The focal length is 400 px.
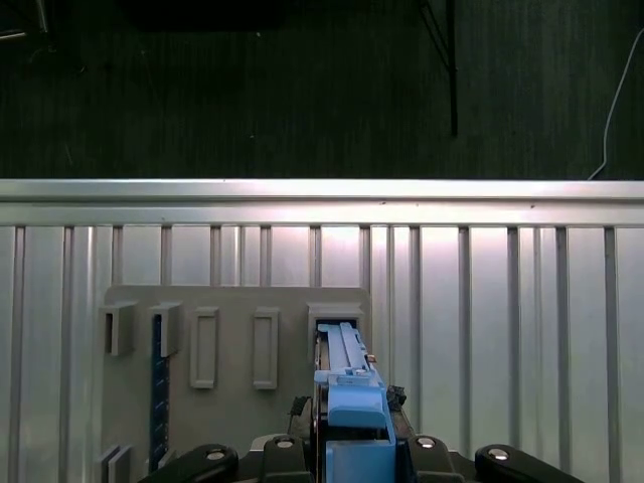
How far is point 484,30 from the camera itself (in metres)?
1.19

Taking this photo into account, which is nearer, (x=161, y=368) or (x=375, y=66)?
(x=161, y=368)

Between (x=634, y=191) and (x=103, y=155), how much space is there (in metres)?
1.23

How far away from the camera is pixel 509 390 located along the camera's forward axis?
0.32 metres

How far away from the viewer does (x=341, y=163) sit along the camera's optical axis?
45.07 inches

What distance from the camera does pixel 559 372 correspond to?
0.32 m

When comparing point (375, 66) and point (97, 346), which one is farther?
point (375, 66)

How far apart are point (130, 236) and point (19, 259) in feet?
0.30

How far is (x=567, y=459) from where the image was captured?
31.4 centimetres

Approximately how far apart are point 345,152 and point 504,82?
0.53 metres

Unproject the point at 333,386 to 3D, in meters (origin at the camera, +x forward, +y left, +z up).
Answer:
(0.136, -0.004, -0.048)

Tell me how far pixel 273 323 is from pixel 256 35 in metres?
1.10

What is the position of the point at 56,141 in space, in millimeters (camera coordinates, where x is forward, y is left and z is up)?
(1141, 769, 303)

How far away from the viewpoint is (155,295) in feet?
1.01

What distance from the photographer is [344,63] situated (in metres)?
1.16

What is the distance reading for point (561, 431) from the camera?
12.38 inches

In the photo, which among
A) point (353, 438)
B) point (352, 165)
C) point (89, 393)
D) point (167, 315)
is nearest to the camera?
point (353, 438)

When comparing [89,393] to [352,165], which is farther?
[352,165]

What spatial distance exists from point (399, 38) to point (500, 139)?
42.0 cm

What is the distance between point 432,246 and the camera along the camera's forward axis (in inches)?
12.58

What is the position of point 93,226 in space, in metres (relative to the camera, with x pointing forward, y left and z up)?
(0.317, 0.184, 0.015)

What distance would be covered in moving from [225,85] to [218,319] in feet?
3.31

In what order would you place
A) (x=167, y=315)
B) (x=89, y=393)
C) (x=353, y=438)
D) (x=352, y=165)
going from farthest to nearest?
(x=352, y=165) → (x=89, y=393) → (x=167, y=315) → (x=353, y=438)
